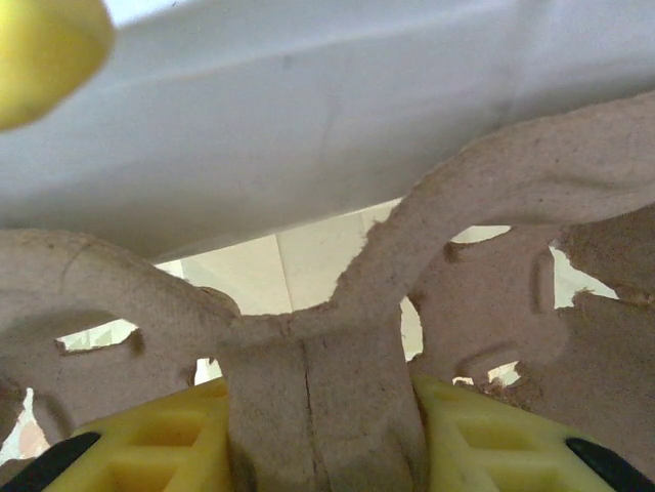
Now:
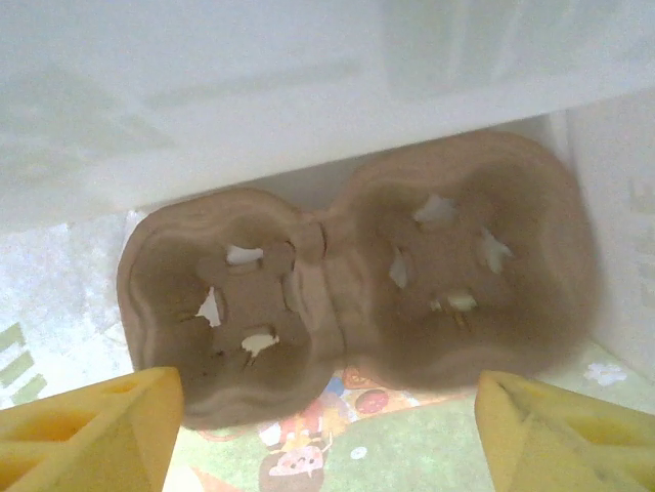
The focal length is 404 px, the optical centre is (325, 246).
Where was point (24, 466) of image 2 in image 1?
on the gripper
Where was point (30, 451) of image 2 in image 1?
on the gripper
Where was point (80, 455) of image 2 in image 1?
on the gripper
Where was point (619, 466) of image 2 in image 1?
on the gripper
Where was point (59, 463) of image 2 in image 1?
on the gripper
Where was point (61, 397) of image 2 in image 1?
on the gripper
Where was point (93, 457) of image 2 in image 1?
on the gripper
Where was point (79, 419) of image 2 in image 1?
on the gripper
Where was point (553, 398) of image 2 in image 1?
on the gripper
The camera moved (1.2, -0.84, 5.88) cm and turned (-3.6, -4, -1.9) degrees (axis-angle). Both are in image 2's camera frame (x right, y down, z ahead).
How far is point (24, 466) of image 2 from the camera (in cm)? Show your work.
In image 1: it moves with the camera, so can't triangulate
Depth ~ 5.9 cm
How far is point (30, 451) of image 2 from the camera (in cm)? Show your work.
In image 1: it moves with the camera, so can't triangulate
Depth ~ 5.9 cm
